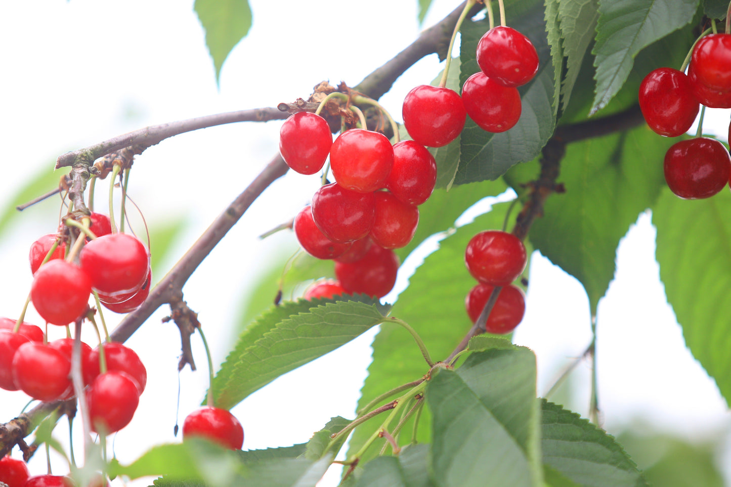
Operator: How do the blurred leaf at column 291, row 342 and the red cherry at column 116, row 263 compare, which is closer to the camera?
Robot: The red cherry.
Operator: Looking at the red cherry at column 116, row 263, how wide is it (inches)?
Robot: 0.8 in.
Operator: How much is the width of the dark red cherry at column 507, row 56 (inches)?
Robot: 0.8 in.
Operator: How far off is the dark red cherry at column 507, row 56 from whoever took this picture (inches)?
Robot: 11.1 in.
